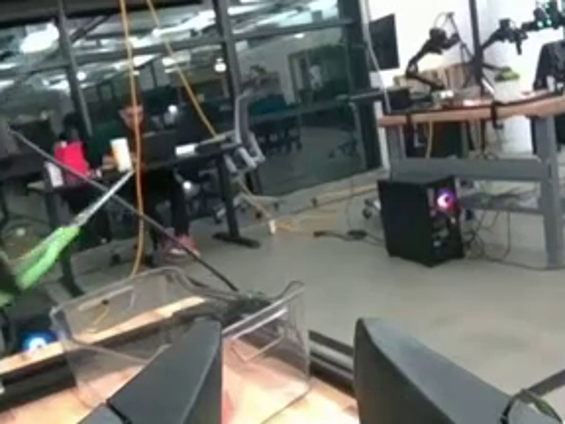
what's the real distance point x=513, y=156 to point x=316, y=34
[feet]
Point x=316, y=34 lies at a distance from point x=513, y=156 of about 7.8 ft.
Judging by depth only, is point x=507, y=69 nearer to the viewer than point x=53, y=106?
Yes.
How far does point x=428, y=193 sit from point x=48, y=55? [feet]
Between point x=48, y=55 and point x=428, y=193, the distance is 9.3 ft.
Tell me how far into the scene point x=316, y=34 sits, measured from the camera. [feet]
Along the camera's viewing axis, point x=316, y=34 is 17.2 ft out.
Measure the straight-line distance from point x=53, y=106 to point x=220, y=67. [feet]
The distance of point x=53, y=106 from point x=220, y=67 is about 4.2 ft.
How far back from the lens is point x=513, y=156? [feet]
The picture puts point x=513, y=156 at a depth of 11.0 ft.
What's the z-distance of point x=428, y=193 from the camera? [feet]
Seen from the camera, point x=428, y=193 lies at a depth of 11.4 ft.
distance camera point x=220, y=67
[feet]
From the lens, point x=220, y=67 is about 16.3 ft away.
